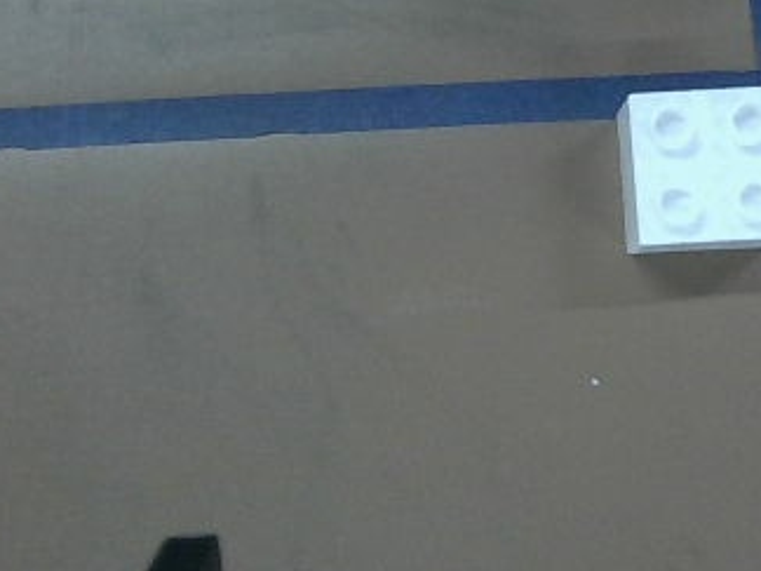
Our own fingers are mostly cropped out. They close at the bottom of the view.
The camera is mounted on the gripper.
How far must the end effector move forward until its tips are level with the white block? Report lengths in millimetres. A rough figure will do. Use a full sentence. The forward offset of the white block from the gripper's fingertips along the gripper's axis is 67 mm.
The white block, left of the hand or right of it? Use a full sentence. The white block lies to the gripper's right.
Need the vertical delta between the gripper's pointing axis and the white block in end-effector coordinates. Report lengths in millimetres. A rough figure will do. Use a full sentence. Aligning the fingers with the white block, as seen in the wrist camera, takes a vertical move of 51 mm up.
